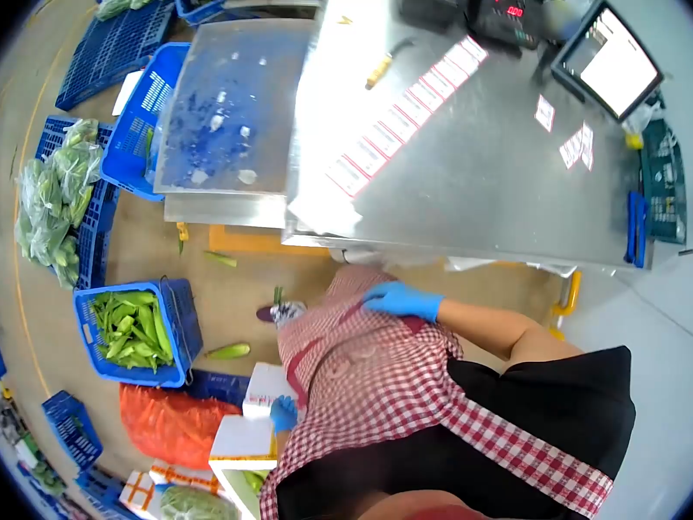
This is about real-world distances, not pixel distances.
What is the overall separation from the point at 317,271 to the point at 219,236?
1.725 feet

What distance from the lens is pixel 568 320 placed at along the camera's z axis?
1.50 m

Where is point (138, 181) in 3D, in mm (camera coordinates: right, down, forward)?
(-1066, -394, 1005)

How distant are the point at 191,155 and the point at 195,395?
1102mm

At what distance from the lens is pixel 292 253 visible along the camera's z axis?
1.30 m

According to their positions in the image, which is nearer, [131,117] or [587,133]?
[587,133]

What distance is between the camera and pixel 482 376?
30.0cm

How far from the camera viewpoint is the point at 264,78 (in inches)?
23.65

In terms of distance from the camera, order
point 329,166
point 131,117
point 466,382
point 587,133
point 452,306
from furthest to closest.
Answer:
point 131,117 > point 587,133 > point 329,166 > point 452,306 > point 466,382

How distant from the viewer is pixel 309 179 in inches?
17.80

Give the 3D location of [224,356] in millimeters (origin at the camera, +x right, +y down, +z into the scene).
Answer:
(-632, 494, 1213)

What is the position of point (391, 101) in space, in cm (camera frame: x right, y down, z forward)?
(8.7, -31.7, 46.0)

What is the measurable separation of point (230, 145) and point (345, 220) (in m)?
0.42

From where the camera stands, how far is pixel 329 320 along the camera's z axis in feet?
2.22

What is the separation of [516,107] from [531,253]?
1.300ft

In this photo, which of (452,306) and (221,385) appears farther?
(221,385)

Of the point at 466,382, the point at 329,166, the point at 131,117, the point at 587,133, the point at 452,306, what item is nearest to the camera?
the point at 466,382

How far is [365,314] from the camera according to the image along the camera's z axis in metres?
0.56

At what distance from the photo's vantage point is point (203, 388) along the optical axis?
43.10 inches

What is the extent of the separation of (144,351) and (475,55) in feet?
5.16

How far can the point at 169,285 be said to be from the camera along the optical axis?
3.081 ft

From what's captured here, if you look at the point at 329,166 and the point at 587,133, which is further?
the point at 587,133

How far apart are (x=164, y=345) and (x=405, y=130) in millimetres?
1202
